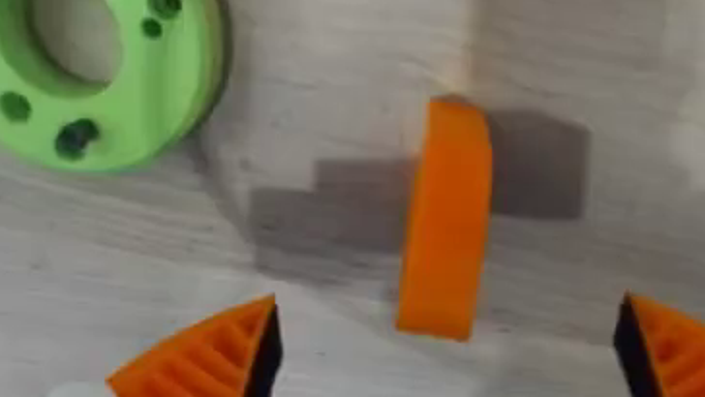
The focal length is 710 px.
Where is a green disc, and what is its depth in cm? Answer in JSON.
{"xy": [84, 124], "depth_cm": 22.1}
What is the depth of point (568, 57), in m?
0.235
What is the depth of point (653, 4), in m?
0.227
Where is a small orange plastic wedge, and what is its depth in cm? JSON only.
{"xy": [450, 212], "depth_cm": 18.7}
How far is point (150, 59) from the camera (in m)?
0.215
